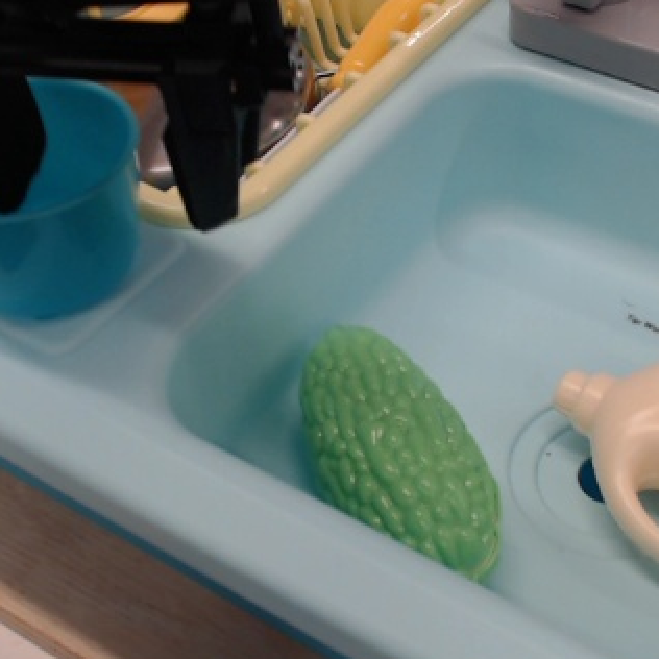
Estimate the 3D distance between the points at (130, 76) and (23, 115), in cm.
5.0
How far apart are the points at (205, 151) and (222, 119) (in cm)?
1.1
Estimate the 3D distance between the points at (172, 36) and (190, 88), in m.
0.016
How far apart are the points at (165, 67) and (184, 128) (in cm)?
1.4
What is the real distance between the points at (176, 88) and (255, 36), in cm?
2.0
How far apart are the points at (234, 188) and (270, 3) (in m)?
0.048
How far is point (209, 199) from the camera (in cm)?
28.9
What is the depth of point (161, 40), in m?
0.270
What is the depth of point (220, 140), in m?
0.272
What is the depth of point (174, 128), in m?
0.271
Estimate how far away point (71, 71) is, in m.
0.276
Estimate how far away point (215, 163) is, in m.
0.279
